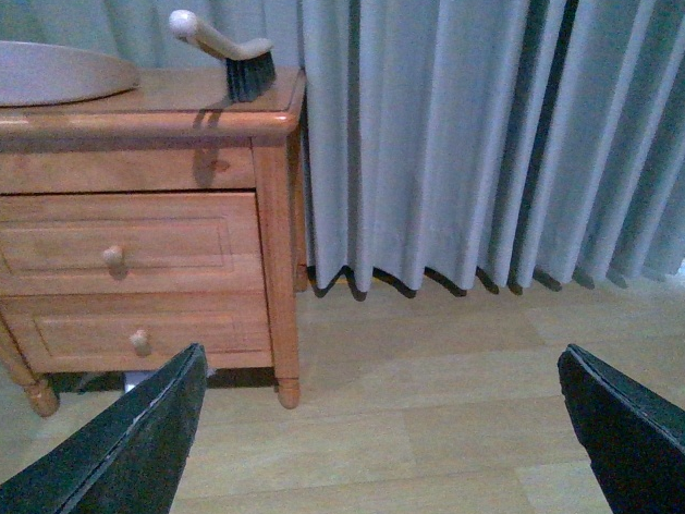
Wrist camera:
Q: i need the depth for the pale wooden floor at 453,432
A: 28.9 in
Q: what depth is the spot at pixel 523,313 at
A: 40.3 in
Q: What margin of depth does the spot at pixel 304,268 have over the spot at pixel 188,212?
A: 18.4 in
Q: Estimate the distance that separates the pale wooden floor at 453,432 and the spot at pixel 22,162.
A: 28.9 in
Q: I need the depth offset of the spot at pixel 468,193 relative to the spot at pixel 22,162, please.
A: 14.9 in
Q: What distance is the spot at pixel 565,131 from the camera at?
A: 33.2 in
